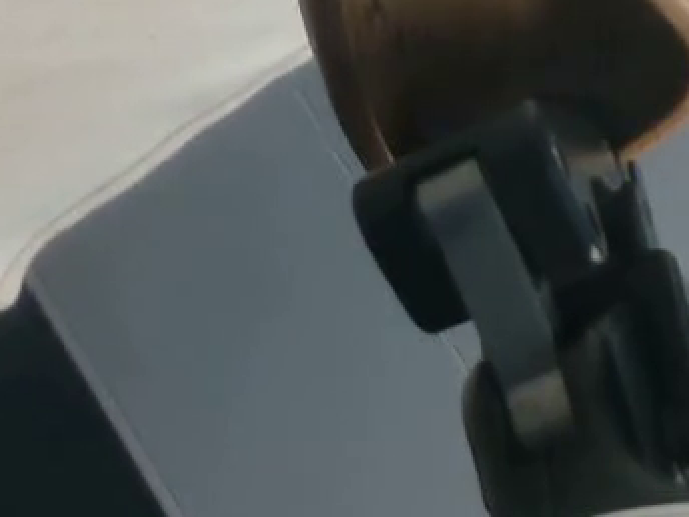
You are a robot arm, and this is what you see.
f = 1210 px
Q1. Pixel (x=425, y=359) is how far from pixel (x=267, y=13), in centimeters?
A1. Approximately 80.9 cm.

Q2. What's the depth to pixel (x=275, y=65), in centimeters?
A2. The depth is 57.2 cm.

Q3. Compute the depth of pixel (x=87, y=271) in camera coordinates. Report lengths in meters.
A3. I'd estimate 1.404 m.

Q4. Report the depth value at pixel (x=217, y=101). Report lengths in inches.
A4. It's 22.6 in away.

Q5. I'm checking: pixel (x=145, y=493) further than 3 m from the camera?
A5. No

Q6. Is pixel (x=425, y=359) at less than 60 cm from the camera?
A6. No

